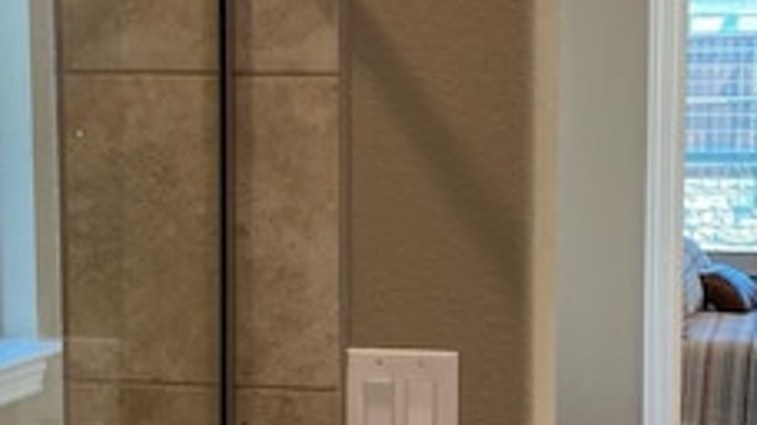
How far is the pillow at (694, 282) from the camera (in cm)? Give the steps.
Opposite edges: (687, 236), (687, 316)
Actual span ≈ 35.0 cm
Span in pixels = 316 − 236 = 80 px
Focal length ≈ 1420 px
Depth = focal length × actual span / span in pixels = 1420 × 35.0 / 80 = 621.2 cm
